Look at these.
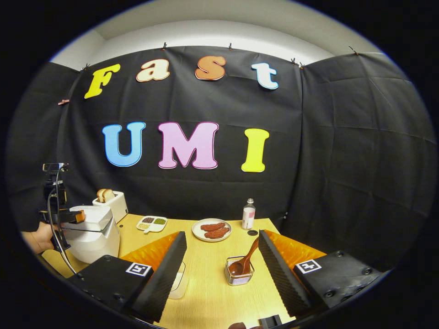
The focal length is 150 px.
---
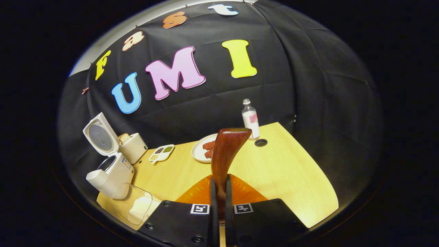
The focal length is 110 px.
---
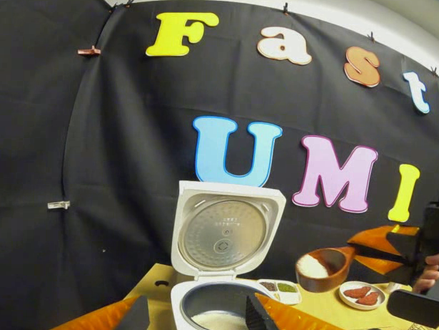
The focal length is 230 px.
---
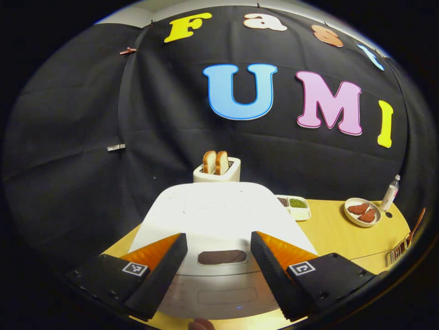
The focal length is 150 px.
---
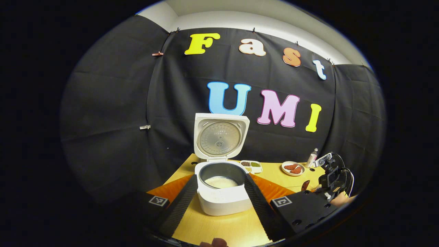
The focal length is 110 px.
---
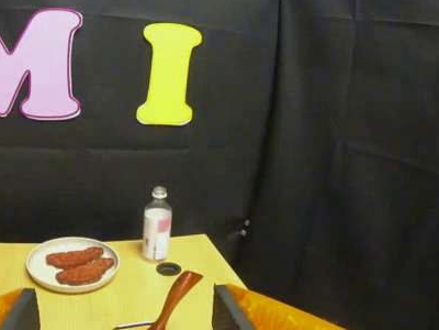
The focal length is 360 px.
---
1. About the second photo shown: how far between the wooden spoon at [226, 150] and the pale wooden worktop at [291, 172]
10.7 inches
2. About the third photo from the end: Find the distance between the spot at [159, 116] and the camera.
25.8 inches
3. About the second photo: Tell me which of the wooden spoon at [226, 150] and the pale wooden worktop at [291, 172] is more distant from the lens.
The pale wooden worktop
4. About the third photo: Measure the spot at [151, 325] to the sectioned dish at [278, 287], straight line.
18.7 inches
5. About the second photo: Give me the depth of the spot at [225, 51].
19.4 inches
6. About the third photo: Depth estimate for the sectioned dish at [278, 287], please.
27.2 inches
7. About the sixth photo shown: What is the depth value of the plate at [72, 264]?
26.4 inches
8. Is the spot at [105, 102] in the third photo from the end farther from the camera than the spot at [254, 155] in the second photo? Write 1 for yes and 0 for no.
1
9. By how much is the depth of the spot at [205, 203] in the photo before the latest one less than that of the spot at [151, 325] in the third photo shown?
6.4 inches
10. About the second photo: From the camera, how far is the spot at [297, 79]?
20.9 inches
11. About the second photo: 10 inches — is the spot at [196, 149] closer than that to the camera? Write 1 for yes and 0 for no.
0
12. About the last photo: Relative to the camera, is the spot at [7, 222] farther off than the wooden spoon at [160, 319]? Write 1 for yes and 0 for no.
1
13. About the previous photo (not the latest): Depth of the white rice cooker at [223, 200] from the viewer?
9.9 inches
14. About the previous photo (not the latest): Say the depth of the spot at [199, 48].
27.3 inches
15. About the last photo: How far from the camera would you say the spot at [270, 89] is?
42.4 inches
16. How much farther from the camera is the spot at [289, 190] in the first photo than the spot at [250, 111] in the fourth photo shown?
16.1 inches
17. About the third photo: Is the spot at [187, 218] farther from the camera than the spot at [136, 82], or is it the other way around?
The spot at [136, 82]
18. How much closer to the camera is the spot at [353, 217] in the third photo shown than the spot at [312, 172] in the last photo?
8.3 inches
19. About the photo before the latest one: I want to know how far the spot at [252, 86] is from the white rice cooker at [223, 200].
31.9 inches
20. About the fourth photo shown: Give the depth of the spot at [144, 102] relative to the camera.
25.1 inches
